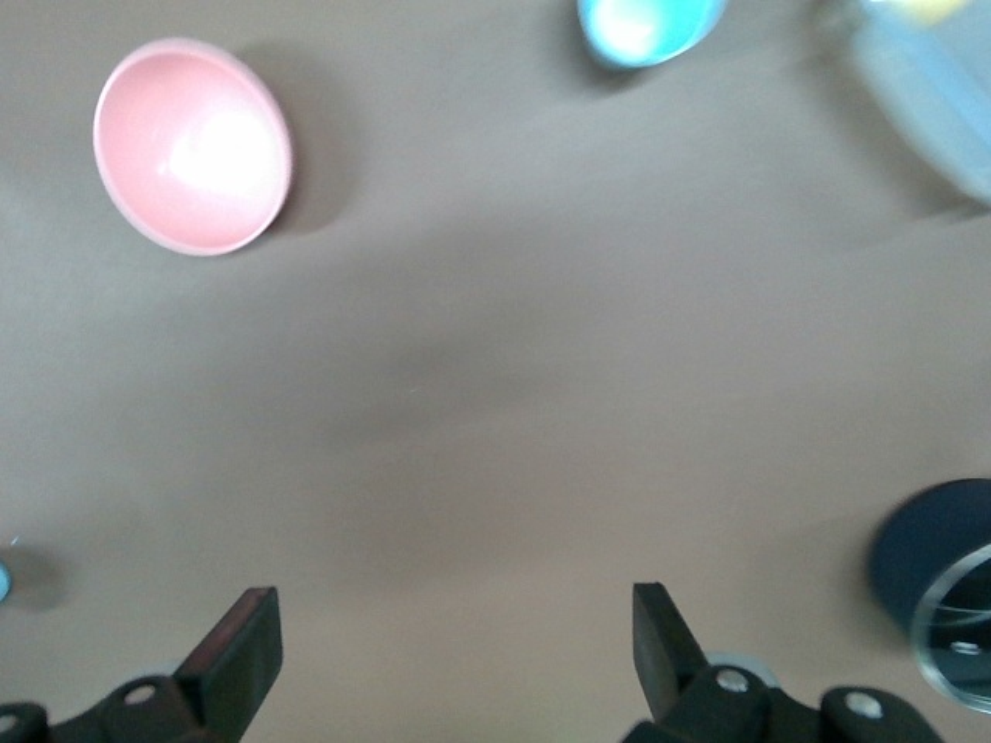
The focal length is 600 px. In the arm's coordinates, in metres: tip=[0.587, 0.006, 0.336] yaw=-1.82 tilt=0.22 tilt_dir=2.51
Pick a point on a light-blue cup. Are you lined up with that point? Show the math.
Light-blue cup: at (630, 34)
Where the gripper would land: (515, 317)
Gap right in the image ≈ 0.081 m
Gap up in the image ≈ 0.200 m
Image right, in the arm's axes = (cos(yaw), sin(yaw)) = (cos(-1.82), sin(-1.82)) = (-0.247, -0.969)
Image up, in the arm's axes = (-sin(yaw), cos(yaw)) = (0.969, -0.247)
Move = gap right × image right + gap up × image up = 0.081 × (-0.247, -0.969) + 0.200 × (0.969, -0.247) = (0.174, -0.128) m
New position = tip + move = (0.587, 0.006) + (0.174, -0.128) = (0.761, -0.122) m
Length of the move = √(0.174² + (-0.128)²) = 0.216 m
Lined up (within 0.02 m)? 0.216 ≥ 0.02, so no
